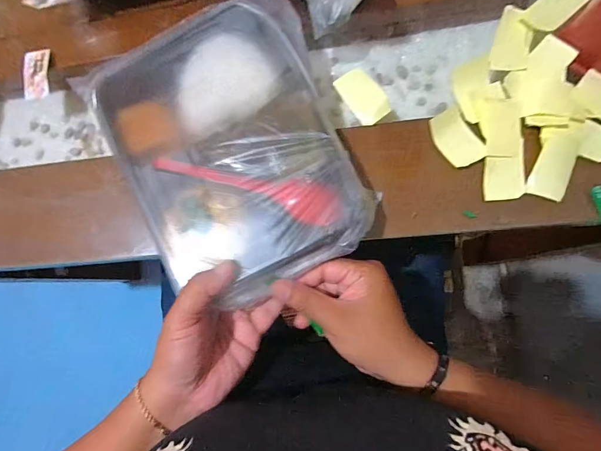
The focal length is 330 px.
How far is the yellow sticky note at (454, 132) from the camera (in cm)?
29.1
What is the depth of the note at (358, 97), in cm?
30.8
